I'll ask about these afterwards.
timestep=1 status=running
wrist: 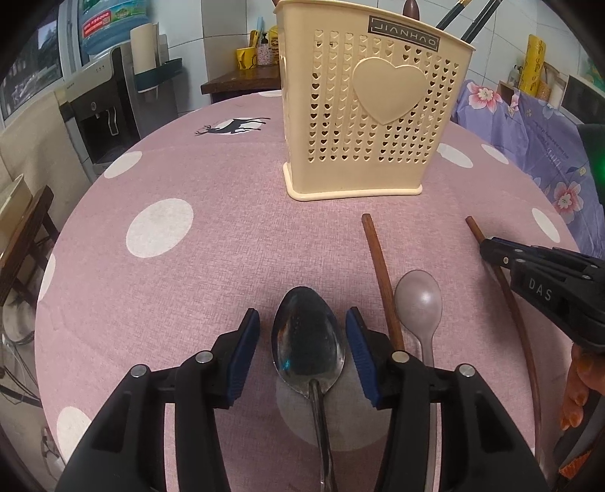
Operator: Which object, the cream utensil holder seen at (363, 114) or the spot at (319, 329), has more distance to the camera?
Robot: cream utensil holder seen at (363, 114)
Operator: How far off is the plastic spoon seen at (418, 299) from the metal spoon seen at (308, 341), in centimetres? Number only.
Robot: 6.9
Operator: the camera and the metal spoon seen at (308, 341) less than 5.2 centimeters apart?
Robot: No.
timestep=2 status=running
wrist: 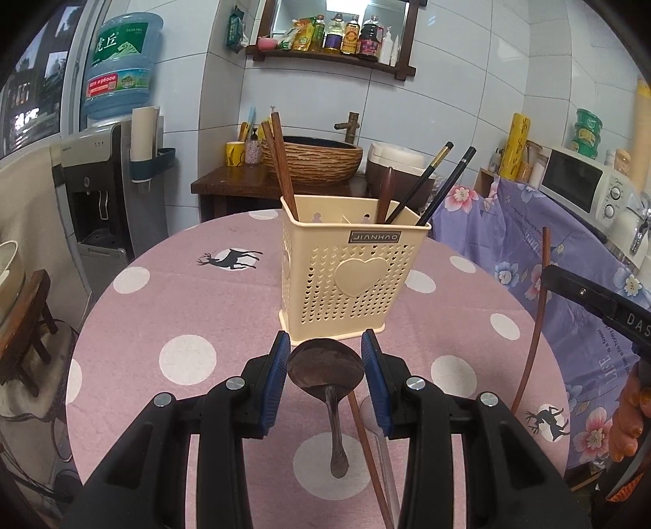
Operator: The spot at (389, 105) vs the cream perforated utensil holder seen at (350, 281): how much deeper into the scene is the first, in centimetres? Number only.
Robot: 71.4
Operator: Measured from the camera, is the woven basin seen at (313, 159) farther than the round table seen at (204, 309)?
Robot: Yes.
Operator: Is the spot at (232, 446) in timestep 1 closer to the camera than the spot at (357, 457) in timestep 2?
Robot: Yes.
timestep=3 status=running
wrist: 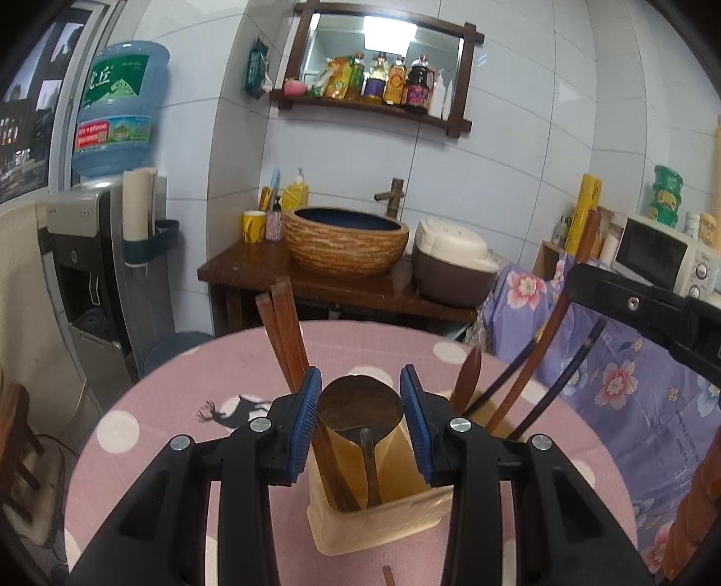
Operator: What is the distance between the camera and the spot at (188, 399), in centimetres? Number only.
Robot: 30.4
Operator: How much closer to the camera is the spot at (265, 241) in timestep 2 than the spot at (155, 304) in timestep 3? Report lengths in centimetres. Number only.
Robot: 23.1
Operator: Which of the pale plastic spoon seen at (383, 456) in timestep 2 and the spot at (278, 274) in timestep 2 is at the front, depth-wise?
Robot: pale plastic spoon seen at (383, 456) in timestep 2
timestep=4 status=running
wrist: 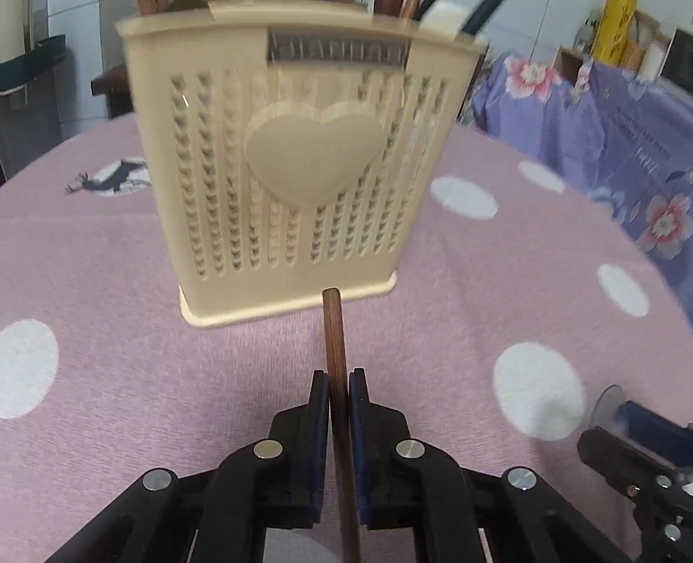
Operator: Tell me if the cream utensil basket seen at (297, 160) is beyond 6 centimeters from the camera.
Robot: Yes.
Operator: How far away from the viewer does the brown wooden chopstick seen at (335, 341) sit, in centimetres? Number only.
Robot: 12.9
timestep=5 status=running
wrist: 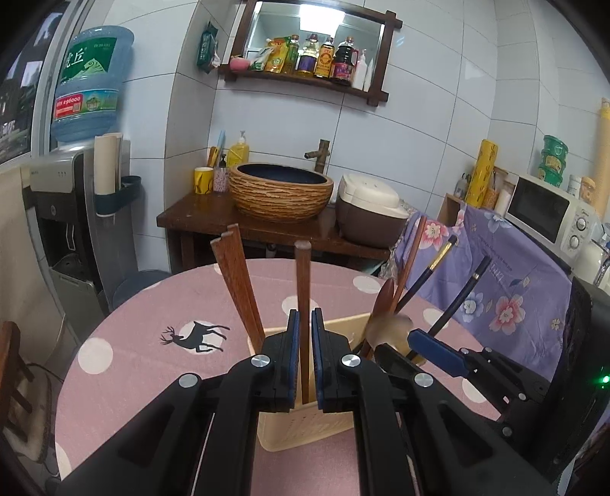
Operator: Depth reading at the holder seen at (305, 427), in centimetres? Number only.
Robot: 16.3
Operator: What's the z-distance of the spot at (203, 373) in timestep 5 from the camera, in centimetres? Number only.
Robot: 27.0
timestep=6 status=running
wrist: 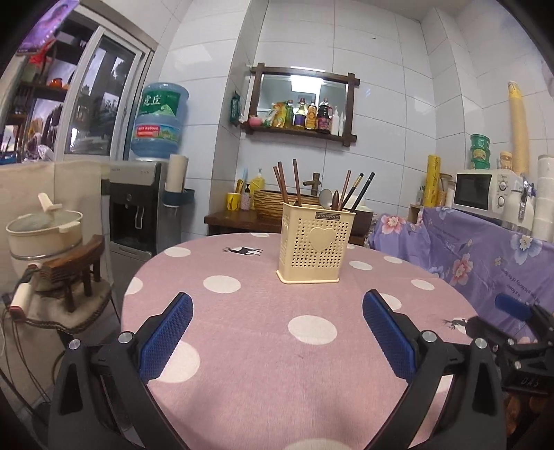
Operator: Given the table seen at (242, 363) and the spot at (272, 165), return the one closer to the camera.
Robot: table seen at (242, 363)
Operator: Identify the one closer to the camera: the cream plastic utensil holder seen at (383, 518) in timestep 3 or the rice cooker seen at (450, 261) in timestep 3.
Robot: cream plastic utensil holder
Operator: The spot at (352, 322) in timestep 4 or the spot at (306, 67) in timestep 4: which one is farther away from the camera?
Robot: spot at (352, 322) in timestep 4
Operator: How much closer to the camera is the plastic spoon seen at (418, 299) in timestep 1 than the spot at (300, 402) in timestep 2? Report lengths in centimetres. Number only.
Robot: 10.2
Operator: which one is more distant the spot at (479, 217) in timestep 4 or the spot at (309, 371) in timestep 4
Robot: spot at (479, 217) in timestep 4
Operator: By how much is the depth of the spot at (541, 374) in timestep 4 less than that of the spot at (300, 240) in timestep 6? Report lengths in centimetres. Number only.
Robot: 20.1
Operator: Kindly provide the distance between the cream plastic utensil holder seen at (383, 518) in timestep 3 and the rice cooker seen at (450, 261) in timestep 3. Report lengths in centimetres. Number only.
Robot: 59.3
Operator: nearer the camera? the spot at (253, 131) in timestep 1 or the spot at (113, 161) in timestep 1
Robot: spot at (253, 131) in timestep 1
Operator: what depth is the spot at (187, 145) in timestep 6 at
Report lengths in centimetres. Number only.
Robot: 101.3
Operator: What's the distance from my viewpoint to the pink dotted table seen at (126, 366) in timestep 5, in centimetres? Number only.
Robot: 23.3
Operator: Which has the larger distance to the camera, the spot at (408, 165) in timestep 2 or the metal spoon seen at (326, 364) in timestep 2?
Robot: spot at (408, 165) in timestep 2
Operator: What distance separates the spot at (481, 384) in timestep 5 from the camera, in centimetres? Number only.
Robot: 11.2
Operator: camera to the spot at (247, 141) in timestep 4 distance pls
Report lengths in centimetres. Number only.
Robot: 12.0
